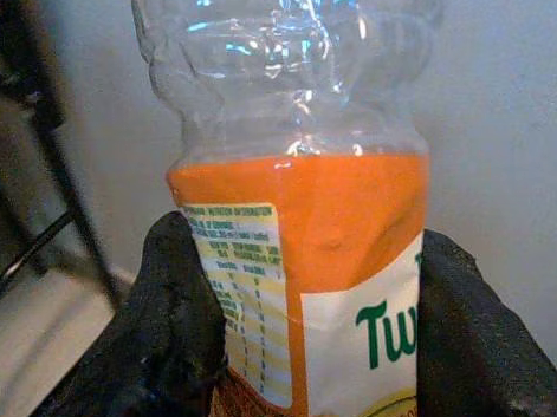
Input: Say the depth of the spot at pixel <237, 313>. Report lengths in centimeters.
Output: Looks like 6.8 cm.
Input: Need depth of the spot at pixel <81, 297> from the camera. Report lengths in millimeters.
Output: I'd estimate 937 mm.
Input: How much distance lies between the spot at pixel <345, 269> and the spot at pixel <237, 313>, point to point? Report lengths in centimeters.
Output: My estimate is 1.7 cm.
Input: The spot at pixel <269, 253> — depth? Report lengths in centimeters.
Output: Maybe 6.2 cm.
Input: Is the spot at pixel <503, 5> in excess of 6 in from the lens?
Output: Yes
